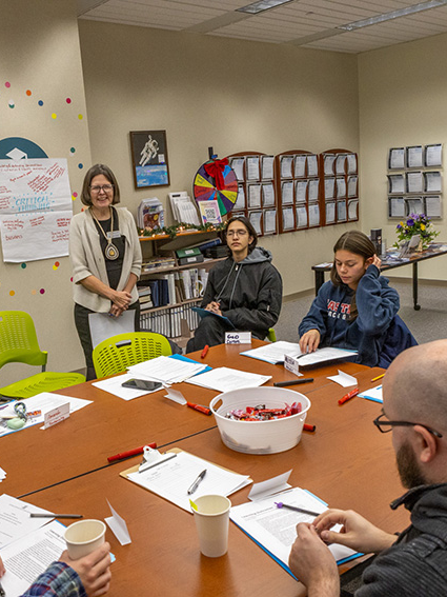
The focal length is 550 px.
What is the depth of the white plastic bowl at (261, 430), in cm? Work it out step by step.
Edges: (210, 406), (310, 406)
Real span ≈ 30.0 cm
Apparent span = 310 - 210 = 100 px
Depth = focal length · real span / apparent span = 550 · 30.0 / 100 = 165.0 cm
